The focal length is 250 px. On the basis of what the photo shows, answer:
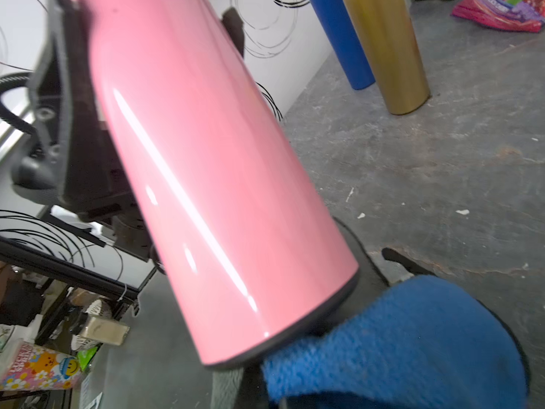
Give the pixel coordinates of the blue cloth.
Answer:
(405, 348)

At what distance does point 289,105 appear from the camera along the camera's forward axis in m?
0.74

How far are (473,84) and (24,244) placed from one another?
0.85 metres

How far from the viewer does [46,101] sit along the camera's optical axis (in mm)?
122

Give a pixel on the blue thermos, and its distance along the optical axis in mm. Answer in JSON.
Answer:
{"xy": [339, 38], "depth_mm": 443}

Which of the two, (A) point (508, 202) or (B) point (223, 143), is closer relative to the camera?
(B) point (223, 143)

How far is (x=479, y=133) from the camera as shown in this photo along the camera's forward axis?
12.33 inches

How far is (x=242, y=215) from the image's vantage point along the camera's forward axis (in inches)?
2.95

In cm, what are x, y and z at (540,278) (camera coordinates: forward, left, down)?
(21.7, -23.3, 6.0)

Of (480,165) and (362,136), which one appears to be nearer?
(480,165)

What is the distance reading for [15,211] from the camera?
49.3cm

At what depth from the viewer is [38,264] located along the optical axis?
1.702 ft

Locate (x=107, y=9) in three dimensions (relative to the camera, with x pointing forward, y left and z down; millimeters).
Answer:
(87, 58, -64)

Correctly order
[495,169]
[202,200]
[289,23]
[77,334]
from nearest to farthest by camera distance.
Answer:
[202,200] < [495,169] < [77,334] < [289,23]

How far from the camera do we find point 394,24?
31.7cm

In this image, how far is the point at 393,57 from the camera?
0.34m

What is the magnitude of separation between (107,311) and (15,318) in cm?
76.1

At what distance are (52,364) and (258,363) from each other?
80.0 cm

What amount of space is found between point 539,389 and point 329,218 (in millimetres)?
244
